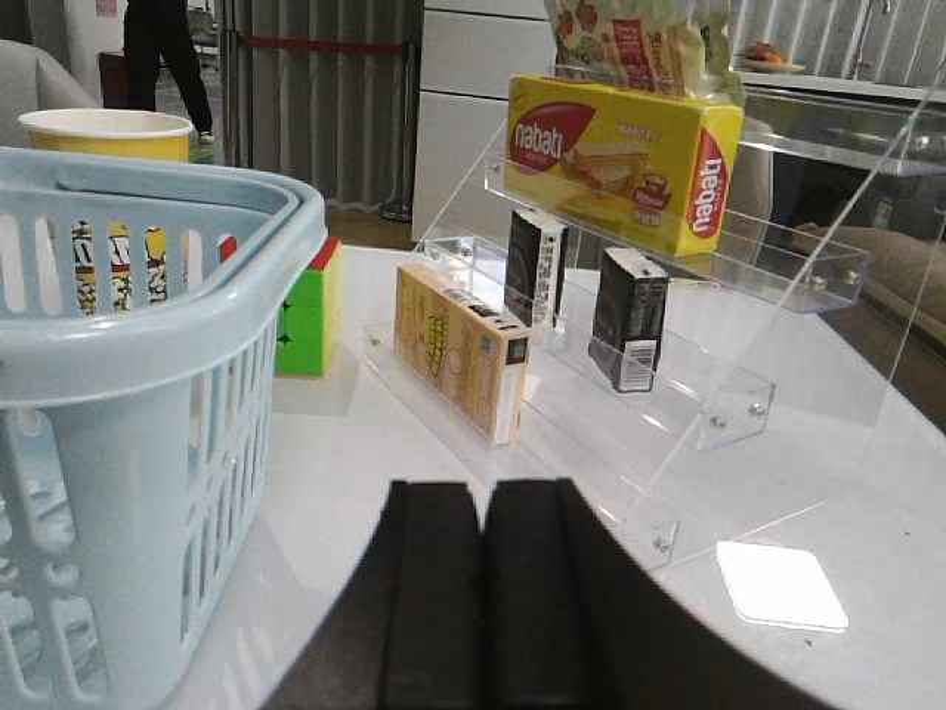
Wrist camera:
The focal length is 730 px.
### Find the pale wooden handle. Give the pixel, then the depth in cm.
I can't tell, because I don't see any pale wooden handle.

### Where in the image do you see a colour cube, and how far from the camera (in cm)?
[308, 311], 56 centimetres

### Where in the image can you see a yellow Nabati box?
[621, 156]

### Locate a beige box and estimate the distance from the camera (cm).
[460, 348], 51 centimetres

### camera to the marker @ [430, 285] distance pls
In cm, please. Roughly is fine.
I don't see a marker.

